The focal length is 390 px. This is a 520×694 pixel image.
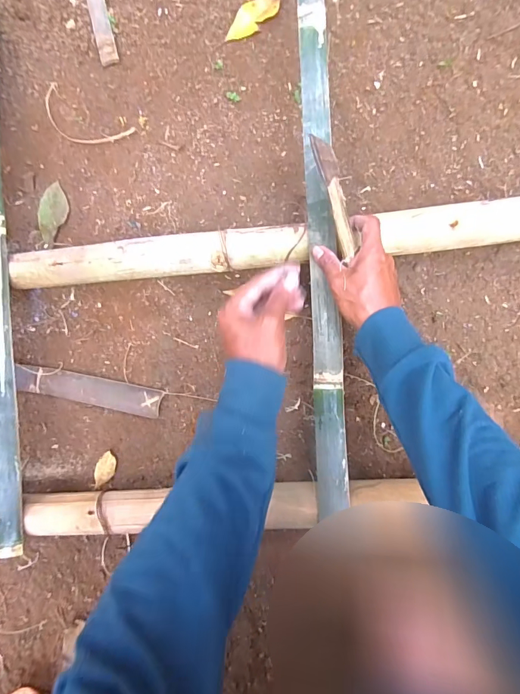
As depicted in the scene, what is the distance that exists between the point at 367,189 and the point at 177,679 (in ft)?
1.799

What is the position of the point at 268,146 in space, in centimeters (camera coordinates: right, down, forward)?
(1.4, -28.6, 55.4)

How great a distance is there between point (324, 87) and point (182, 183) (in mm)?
231

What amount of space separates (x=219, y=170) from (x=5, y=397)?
421 mm

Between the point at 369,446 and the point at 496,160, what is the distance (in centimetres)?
41.2

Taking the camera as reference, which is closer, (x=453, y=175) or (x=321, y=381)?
(x=321, y=381)

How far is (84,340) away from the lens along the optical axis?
0.590m

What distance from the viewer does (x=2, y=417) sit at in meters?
0.521

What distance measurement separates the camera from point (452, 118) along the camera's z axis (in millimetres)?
508

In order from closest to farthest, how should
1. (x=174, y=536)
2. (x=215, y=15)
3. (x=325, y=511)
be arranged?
(x=174, y=536) < (x=325, y=511) < (x=215, y=15)

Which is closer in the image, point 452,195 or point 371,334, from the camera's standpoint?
point 371,334

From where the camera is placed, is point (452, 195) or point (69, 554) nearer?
point (452, 195)

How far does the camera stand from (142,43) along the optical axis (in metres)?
0.584

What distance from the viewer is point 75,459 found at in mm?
583

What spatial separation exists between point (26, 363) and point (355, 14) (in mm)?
688

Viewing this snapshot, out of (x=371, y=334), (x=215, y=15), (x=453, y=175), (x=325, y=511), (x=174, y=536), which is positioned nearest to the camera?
(x=174, y=536)

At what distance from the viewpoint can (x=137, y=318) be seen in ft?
1.920

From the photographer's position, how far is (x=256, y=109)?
0.558 meters

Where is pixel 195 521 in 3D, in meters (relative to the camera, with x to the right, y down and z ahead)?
(-0.049, 0.135, 0.303)

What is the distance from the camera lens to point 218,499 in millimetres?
314

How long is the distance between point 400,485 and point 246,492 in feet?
0.727

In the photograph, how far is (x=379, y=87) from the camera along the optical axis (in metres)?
0.529

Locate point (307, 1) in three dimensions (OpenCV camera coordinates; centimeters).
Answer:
(5.8, -41.4, 46.1)
